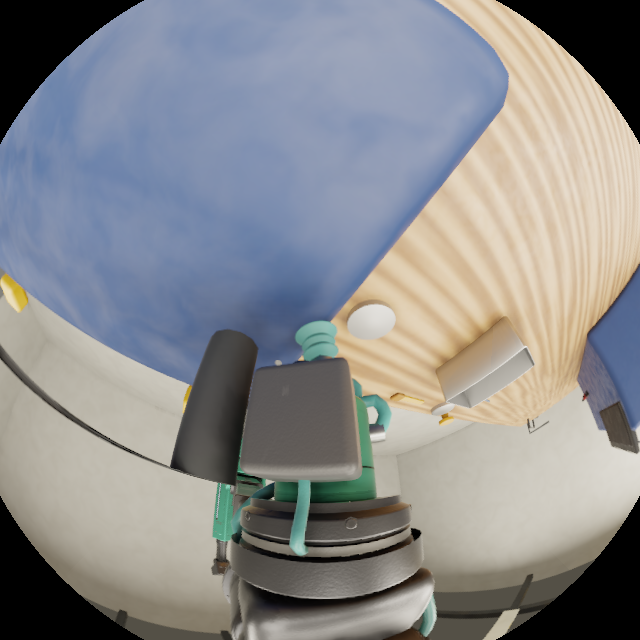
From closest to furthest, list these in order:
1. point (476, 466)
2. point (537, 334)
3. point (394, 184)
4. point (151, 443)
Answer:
1. point (394, 184)
2. point (537, 334)
3. point (151, 443)
4. point (476, 466)

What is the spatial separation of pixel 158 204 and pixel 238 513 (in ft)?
0.431

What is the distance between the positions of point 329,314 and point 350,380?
6.2 cm

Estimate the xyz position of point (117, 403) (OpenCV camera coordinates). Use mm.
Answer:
(-3545, 1462, 2489)

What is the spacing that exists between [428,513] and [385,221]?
6319 millimetres

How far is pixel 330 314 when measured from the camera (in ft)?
0.399

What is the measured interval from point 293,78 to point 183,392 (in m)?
3.182

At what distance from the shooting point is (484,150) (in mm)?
162

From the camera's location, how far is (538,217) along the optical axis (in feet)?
0.671

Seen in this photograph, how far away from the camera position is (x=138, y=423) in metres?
2.563

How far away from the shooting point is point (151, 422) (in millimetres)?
2734

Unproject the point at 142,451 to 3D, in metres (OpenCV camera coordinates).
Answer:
(-2.921, 2.164, 2.316)

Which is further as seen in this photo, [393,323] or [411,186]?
[393,323]

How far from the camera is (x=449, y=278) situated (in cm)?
30.1

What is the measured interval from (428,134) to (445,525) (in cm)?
618.9

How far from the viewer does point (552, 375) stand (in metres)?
0.637

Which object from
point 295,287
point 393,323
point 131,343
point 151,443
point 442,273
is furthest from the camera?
point 151,443

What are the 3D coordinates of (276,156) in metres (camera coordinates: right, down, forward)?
(-0.015, -0.056, 0.060)

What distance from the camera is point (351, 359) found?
43.7 cm

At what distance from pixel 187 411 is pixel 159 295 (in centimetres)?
7.3

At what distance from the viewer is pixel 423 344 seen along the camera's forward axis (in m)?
0.409

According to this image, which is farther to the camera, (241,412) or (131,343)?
(131,343)
